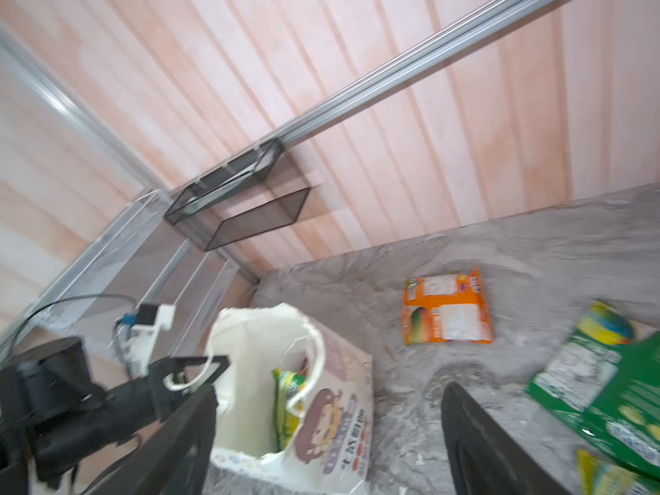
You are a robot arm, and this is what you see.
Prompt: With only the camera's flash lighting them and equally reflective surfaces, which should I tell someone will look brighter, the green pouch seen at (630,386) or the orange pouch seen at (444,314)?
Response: The green pouch.

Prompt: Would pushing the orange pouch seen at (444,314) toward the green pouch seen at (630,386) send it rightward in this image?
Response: Yes.

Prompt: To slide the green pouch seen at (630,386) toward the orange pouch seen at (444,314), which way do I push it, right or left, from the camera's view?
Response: Left.

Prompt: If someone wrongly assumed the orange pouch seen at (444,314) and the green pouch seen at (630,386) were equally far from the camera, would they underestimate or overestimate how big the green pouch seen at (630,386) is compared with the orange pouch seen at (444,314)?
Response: Overestimate.

